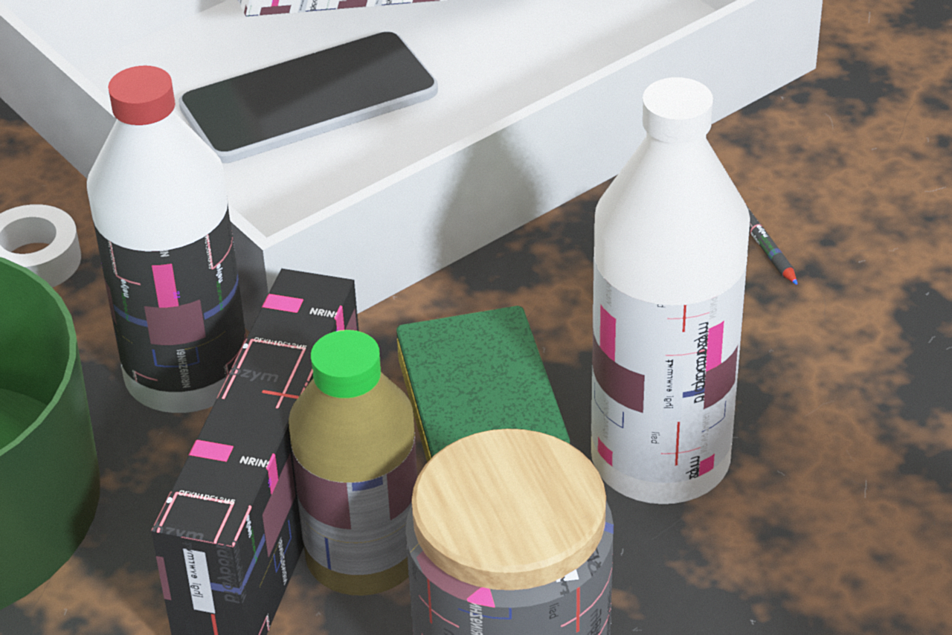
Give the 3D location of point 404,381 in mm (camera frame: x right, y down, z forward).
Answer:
(-37, 33, 1104)

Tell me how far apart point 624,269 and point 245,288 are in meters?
0.251

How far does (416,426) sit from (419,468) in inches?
1.15

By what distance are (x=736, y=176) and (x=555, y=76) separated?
0.460 feet

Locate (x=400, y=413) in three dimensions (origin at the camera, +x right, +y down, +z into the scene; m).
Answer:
(-0.034, 0.043, 0.953)

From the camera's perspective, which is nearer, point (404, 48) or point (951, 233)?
point (951, 233)

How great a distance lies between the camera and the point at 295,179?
1.230m

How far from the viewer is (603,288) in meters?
0.971

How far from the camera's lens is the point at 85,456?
102.0cm

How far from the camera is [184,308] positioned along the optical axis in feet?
3.442

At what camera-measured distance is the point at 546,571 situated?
2.858ft

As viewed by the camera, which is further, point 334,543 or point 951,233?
point 951,233

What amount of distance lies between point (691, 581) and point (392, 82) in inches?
16.37

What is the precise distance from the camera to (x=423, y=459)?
3.502ft

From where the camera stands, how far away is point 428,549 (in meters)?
0.884

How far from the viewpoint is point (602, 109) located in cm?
119.0

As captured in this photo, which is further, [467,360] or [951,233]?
[951,233]

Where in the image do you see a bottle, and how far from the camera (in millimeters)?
[353,467], 944 millimeters

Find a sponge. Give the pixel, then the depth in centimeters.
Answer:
(476, 378), 107.5 centimeters
